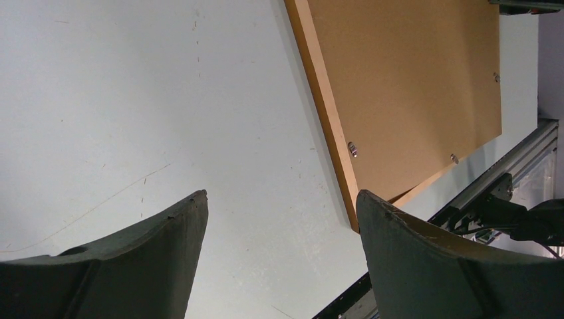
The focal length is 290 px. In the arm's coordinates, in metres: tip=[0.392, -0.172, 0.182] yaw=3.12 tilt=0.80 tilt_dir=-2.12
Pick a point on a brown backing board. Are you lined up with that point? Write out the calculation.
Brown backing board: at (400, 56)
Where the gripper would land if lowered vertically: (207, 148)
Error right in the picture ≈ 0.265 m
Error up in the picture ≈ 0.106 m
Picture right, in the arm's axes = (cos(yaw), sin(yaw)) = (cos(3.12), sin(3.12)) = (-1.000, 0.022)
Picture up, in the arm's axes = (-sin(yaw), cos(yaw)) = (-0.022, -1.000)
Move = error right · picture right + error up · picture up = 0.265 · (-1.000, 0.022) + 0.106 · (-0.022, -1.000) = (-0.267, -0.100) m
New position = tip + move = (0.392, -0.172) + (-0.267, -0.100) = (0.125, -0.272) m
Distance to move = √((-0.267)² + (-0.100)²) = 0.285 m
Lined up (within 0.02 m)? 0.285 ≥ 0.02, so no
